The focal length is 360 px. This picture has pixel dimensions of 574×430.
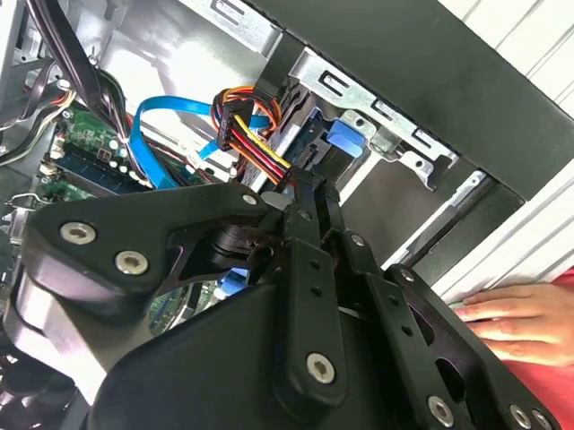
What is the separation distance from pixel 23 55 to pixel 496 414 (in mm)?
354

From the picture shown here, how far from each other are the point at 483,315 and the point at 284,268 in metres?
0.392

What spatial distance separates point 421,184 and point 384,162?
0.260 ft

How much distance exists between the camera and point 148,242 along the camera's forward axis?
0.076m

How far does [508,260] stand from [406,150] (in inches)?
12.56

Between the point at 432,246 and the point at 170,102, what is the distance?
0.487ft

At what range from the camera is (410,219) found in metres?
0.197

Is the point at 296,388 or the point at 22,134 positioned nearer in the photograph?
the point at 296,388

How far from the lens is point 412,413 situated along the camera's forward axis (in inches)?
2.47

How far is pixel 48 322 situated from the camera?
0.226 ft

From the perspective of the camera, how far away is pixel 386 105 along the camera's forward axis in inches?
5.63

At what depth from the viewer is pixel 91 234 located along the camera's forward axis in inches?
2.76

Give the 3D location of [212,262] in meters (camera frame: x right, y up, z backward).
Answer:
(-0.023, -0.016, -0.113)

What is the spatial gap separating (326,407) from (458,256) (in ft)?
0.467

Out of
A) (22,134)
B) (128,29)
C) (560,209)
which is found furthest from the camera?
(560,209)

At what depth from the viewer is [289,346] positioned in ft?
0.209

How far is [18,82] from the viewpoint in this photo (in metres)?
0.220

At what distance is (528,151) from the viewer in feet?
0.486

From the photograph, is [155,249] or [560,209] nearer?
[155,249]

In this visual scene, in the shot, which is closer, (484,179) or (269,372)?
(269,372)

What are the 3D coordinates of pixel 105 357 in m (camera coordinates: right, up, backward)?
(-0.032, -0.026, -0.063)

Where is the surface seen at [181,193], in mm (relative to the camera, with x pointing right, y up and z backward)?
(-28, 5, -96)

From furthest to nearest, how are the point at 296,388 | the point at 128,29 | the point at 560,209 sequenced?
1. the point at 560,209
2. the point at 128,29
3. the point at 296,388
